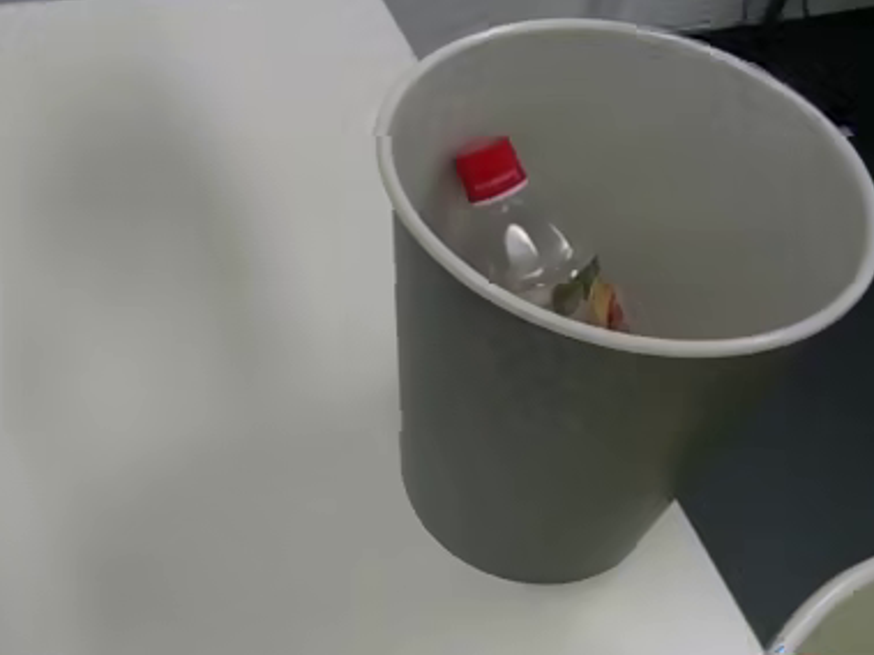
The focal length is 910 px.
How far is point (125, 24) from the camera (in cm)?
79.0
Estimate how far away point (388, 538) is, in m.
0.517
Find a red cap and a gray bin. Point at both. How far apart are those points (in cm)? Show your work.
Red cap: at (487, 167), depth ≈ 43.1 cm
Gray bin: at (718, 213), depth ≈ 46.4 cm
Difference in the image plane ≈ 12.1 cm
Depth difference = 46.4 - 43.1 = 3.3 cm
Straight-line distance = √(difference in the image plane² + depth difference²) = √(12.1² + 3.3²) = 12.5 cm
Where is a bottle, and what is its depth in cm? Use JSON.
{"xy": [503, 229], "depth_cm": 43.7}
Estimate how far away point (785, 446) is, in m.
1.512
